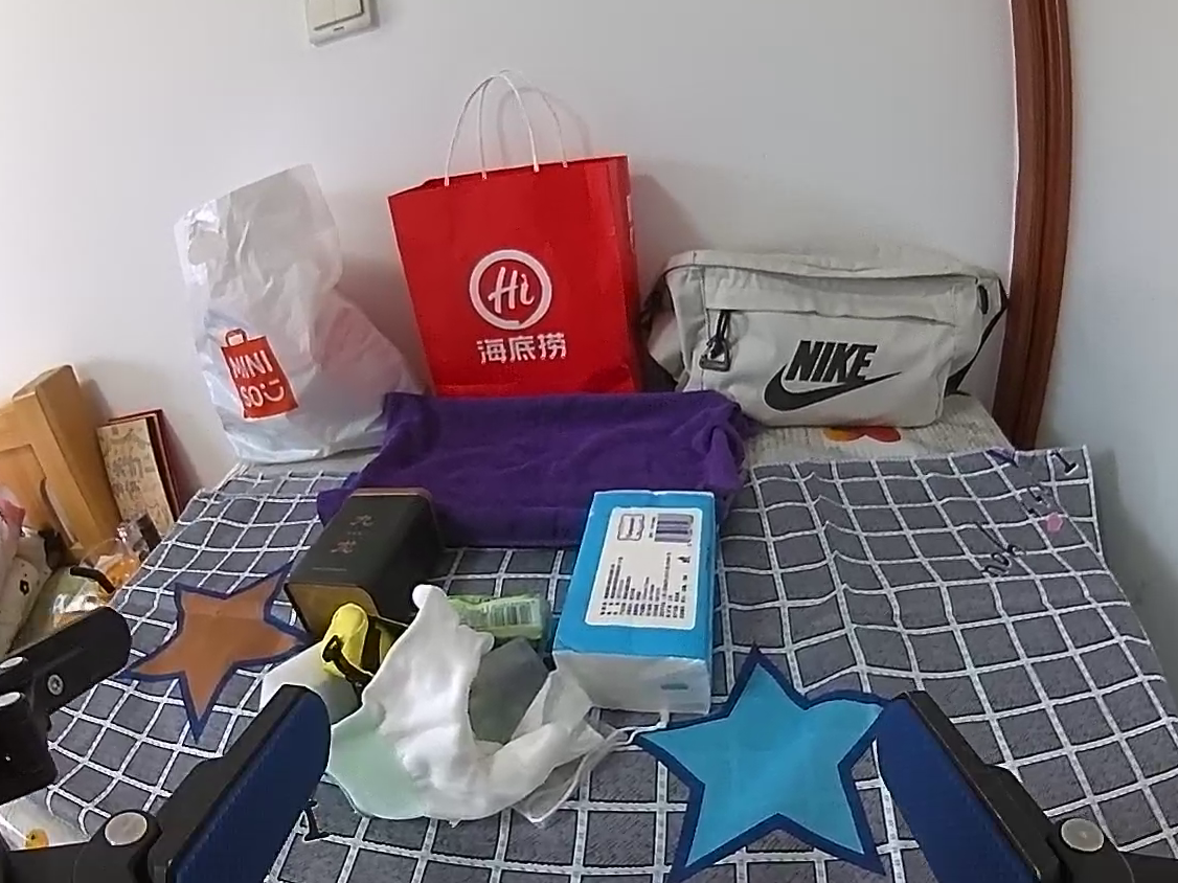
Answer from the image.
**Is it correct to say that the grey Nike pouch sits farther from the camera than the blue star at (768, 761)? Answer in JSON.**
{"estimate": "yes"}

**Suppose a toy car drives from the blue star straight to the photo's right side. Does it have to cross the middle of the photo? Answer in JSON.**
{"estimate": "no"}

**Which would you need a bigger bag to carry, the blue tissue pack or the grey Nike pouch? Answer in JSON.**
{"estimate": "the grey Nike pouch"}

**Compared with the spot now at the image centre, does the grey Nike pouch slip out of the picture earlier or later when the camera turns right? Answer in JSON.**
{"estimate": "later"}

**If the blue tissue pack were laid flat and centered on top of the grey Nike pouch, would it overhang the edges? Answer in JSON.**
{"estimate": "no"}

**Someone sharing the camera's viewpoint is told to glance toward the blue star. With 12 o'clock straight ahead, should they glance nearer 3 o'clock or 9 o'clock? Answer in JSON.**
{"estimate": "3 o'clock"}

